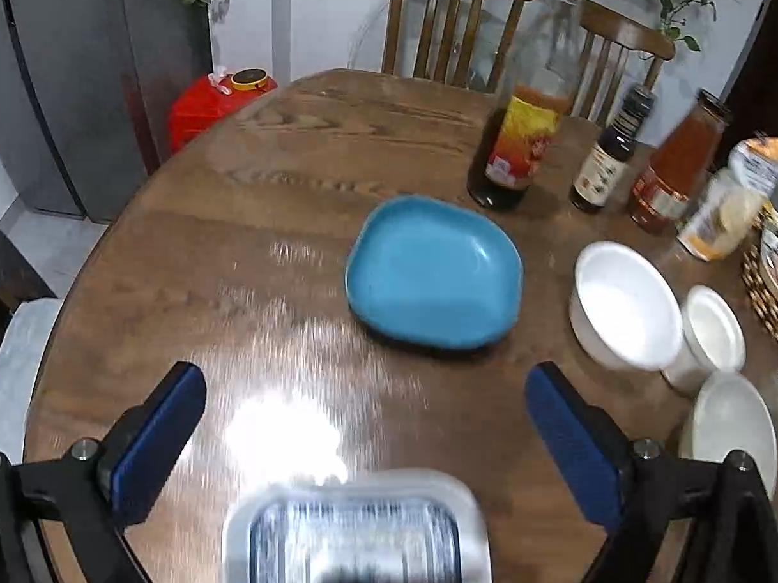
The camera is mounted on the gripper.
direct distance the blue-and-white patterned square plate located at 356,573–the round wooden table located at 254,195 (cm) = 32.2
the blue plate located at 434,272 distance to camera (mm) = 319
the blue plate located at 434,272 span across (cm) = 13.8
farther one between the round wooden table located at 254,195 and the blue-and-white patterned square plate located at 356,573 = round wooden table
